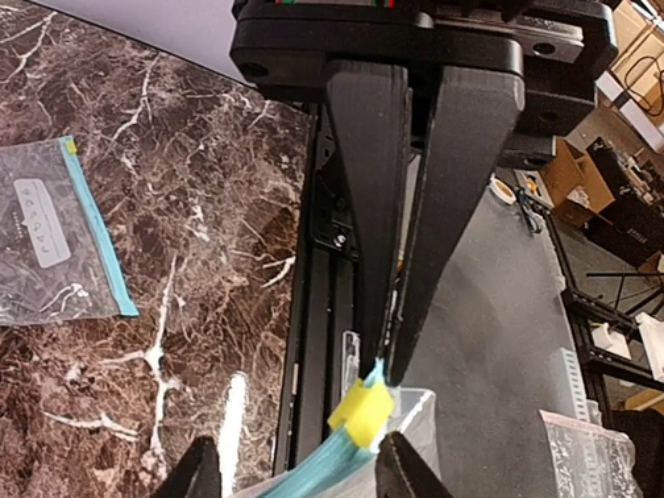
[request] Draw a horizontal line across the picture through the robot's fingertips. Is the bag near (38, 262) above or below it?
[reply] Above
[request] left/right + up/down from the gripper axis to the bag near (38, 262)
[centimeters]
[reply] Left by 20.4 cm; down by 7.9 cm
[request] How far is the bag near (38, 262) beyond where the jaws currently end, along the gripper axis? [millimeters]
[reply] 216 mm
